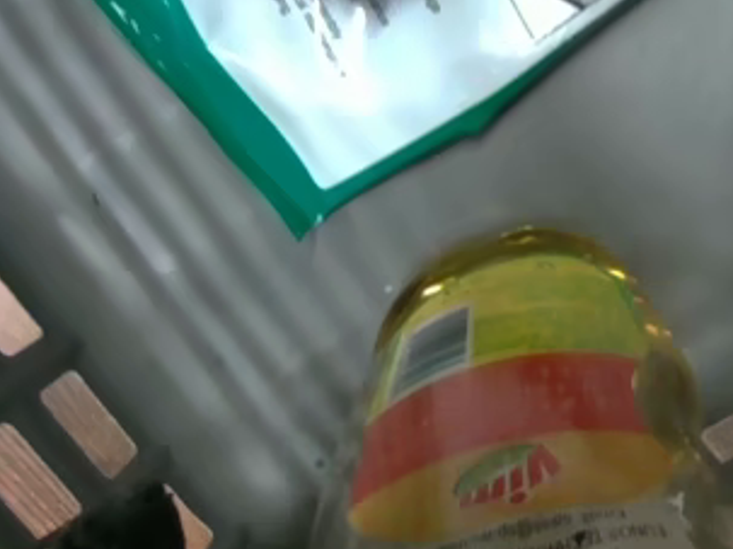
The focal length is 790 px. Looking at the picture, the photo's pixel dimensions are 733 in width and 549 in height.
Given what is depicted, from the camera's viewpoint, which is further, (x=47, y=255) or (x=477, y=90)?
(x=47, y=255)

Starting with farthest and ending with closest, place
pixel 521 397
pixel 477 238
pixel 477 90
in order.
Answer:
pixel 477 238
pixel 477 90
pixel 521 397

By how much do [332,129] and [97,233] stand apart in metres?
0.067

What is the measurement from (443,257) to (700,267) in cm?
6.4

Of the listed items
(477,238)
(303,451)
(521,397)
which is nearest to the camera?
(521,397)

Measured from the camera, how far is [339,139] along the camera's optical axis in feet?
0.592

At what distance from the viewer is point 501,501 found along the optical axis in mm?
86

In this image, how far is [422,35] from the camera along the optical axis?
0.167 m

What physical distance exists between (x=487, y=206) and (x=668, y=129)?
0.048 m

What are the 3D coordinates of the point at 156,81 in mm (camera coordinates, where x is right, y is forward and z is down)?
(-48, 196, -46)

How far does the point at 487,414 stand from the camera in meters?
0.103

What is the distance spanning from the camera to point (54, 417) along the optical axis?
0.624ft

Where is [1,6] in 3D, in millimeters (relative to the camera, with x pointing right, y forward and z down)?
(-83, 197, -62)

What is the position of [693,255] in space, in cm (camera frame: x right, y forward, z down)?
(8.1, 18.4, -0.5)

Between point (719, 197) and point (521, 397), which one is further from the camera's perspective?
point (719, 197)

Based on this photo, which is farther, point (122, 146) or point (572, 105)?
point (122, 146)

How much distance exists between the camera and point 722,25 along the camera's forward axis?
0.549 feet

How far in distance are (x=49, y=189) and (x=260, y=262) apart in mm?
52

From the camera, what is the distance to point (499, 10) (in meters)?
0.160

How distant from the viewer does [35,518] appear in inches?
6.83

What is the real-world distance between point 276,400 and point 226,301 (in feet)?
0.098

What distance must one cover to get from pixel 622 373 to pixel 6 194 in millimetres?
156

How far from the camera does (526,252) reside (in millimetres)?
172
